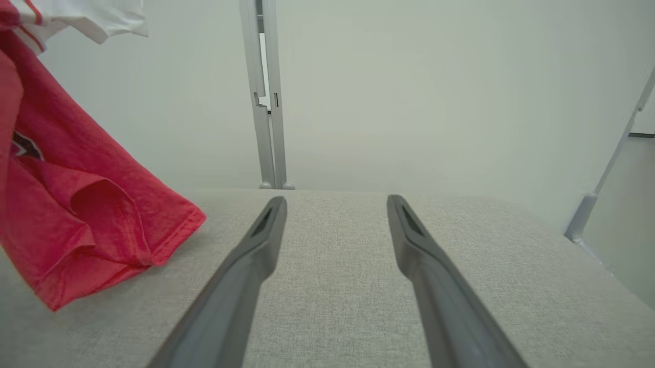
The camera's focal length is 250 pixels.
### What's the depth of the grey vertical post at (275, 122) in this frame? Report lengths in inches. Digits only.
27.7

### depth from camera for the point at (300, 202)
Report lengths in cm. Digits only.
42.1

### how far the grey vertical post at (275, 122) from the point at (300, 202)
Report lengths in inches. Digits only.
14.2

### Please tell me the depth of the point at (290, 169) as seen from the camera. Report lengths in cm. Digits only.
76.5

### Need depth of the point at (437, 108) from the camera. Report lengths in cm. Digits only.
66.5

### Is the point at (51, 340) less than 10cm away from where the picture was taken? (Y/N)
N

